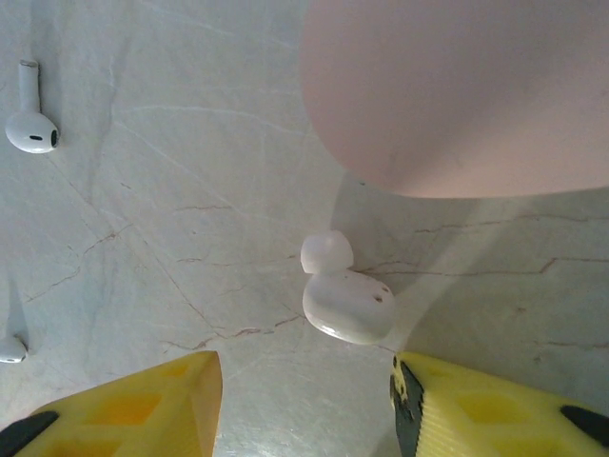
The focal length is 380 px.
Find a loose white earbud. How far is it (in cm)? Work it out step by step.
Position in the image: (347, 303)
Opposite edges: (301, 248), (380, 341)
Span in pixels = √((380 − 301)² + (341 − 248)²) = 122 px
Physical span ≈ 2.8 cm
Distance from the camera = focal length × physical span ÷ span in pixels = 380 × 2.8 ÷ 122 = 8.7 cm
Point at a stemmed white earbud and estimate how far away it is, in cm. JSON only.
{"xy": [29, 125], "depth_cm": 13.4}
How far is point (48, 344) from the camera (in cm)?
20.0
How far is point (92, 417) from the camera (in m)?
0.064
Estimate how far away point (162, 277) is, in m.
0.132
